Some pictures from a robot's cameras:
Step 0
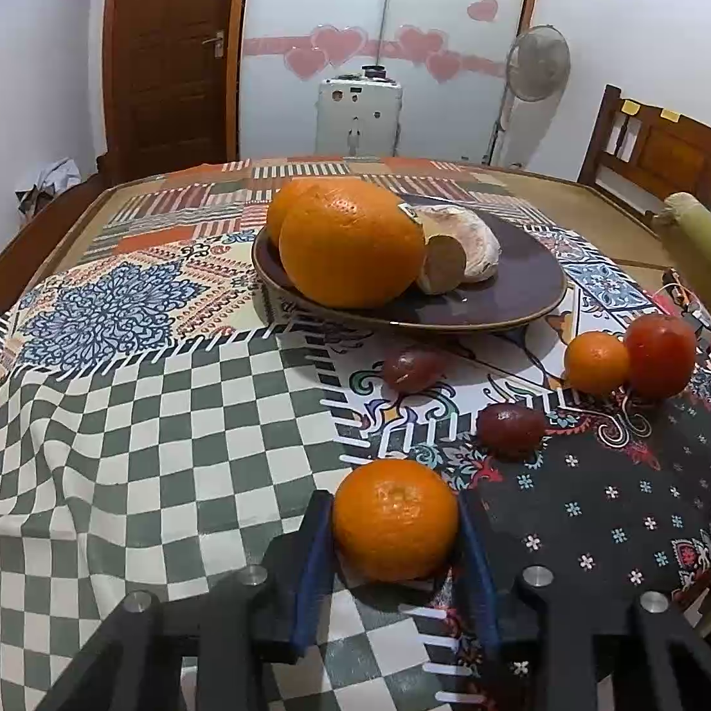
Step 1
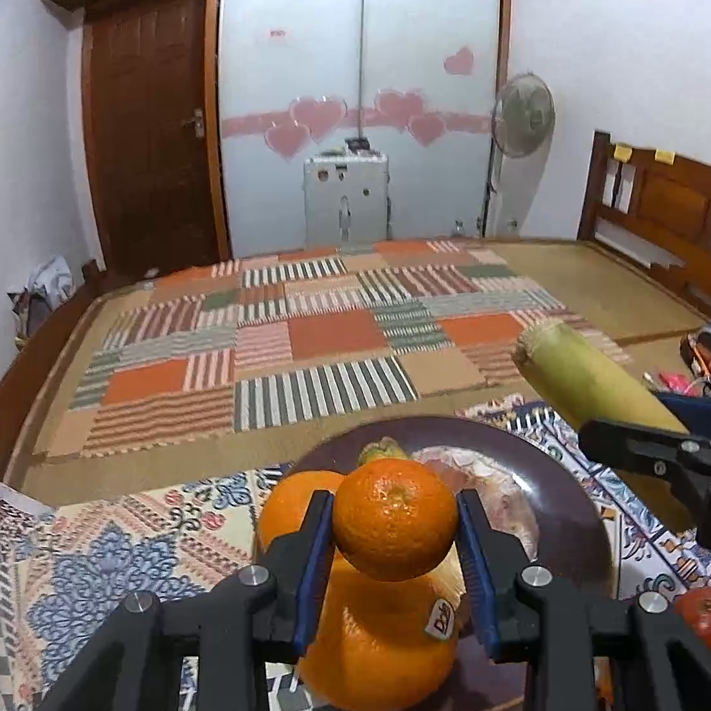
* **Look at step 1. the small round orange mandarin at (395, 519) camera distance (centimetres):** 9.9
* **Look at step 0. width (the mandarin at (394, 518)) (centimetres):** 3.5
